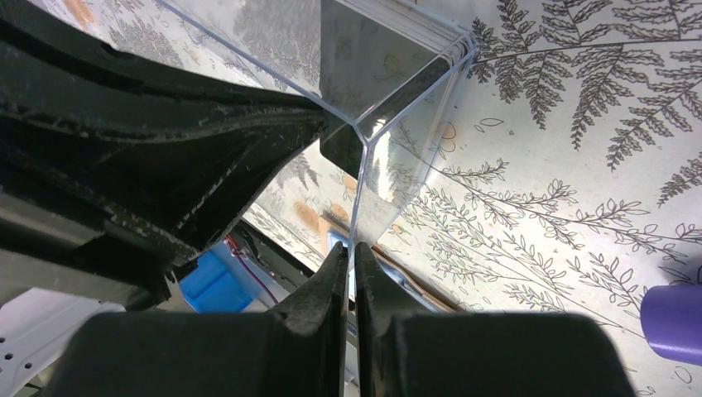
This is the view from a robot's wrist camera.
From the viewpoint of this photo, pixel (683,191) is 11 cm away.
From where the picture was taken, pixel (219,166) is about 13 cm away.
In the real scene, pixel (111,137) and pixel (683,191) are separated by 16 cm, point to point.
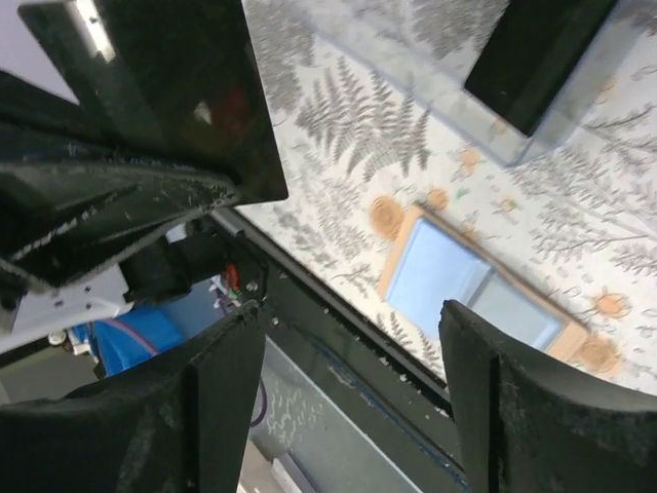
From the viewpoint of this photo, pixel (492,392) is 9 cm away.
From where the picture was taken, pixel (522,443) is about 7 cm away.
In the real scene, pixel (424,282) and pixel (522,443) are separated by 30 cm, point to point.
